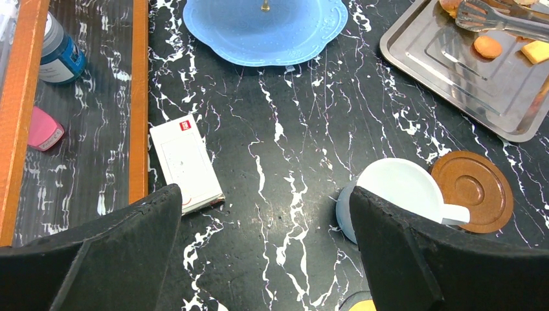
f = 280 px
Input: To push the white mug off the farther of the photo's left and right edges, which side of it do I poke, right or left?
1) right
2) left
Output: 1) right
Input: Which half of the photo, left or right, would you crop off to get rid of the white mug?
1) left
2) right
Output: 2) right
Input: Where, right or left, would the small white box at (188, 168) be in a left-right mirrored copy of the picture?
1) right
2) left
Output: 1) right
